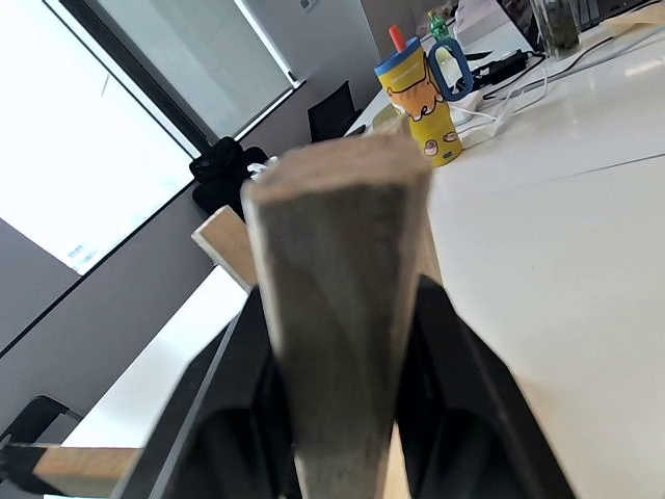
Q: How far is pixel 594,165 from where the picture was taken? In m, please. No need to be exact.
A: 0.37 meters
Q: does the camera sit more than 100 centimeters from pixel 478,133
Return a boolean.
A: false
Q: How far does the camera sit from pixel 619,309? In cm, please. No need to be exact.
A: 25 centimeters
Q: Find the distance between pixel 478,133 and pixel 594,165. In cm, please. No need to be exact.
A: 26 centimeters
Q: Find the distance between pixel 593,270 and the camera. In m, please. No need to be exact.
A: 0.28 meters
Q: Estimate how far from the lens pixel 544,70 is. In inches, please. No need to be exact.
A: 25 inches
